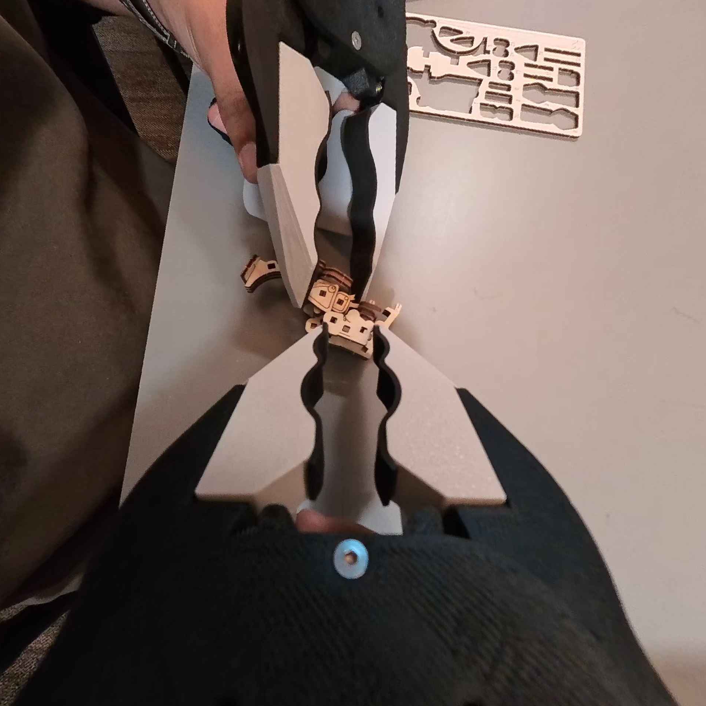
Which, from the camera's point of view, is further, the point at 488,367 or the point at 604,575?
the point at 488,367

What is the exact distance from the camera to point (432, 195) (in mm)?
205

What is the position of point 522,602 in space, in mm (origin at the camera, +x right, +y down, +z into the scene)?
(26, 38, 45)

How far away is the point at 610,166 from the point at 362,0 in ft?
0.648

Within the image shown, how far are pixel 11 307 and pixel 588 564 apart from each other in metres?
0.237

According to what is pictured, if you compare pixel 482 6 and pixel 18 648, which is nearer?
pixel 482 6

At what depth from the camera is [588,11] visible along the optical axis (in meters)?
0.238

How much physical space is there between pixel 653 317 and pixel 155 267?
1.068 feet

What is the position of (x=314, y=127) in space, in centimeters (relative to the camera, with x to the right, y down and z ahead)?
(-1.6, -9.6, 12.7)

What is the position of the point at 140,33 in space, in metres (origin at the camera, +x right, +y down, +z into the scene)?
(-0.771, -1.157, 1.080)

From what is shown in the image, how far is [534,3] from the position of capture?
0.239 m

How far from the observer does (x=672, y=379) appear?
18.0cm

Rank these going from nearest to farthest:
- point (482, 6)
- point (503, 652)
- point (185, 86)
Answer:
point (503, 652), point (482, 6), point (185, 86)

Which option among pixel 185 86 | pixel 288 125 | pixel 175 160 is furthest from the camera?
pixel 175 160

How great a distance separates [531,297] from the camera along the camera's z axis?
0.190m

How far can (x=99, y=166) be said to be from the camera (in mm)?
202

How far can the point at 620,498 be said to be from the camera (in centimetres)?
16.7

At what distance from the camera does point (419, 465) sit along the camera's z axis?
0.228ft

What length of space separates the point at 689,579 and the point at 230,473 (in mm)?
245

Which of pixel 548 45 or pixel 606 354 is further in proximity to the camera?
pixel 548 45

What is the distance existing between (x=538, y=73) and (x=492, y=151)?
7.7 cm

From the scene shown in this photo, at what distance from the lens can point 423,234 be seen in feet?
0.652

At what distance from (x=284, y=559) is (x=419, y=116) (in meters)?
0.273
